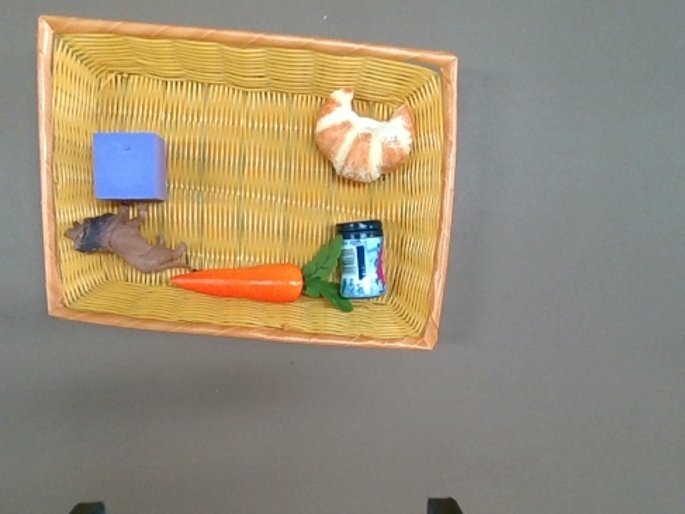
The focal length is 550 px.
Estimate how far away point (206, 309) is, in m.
0.566
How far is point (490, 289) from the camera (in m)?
0.603
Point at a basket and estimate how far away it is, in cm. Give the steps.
Location: (232, 99)
Opposite edges: (42, 167), (452, 202)
Size in the image = √((452 - 42)² + (202 - 167)²) = 411 px
Real size ≈ 39.5 cm
Depth = focal length × real size / size in the image = 550 × 39.5 / 411 = 52.9 cm
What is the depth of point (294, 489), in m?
0.632
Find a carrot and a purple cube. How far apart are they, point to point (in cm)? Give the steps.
Carrot: at (276, 282), depth ≈ 56.6 cm
Purple cube: at (128, 159), depth ≈ 52.0 cm
Difference in the image plane ≈ 18.1 cm
Depth difference = 56.6 - 52.0 = 4.6 cm
Distance = √(difference in the image plane² + depth difference²) = √(18.1² + 4.6²) = 18.7 cm
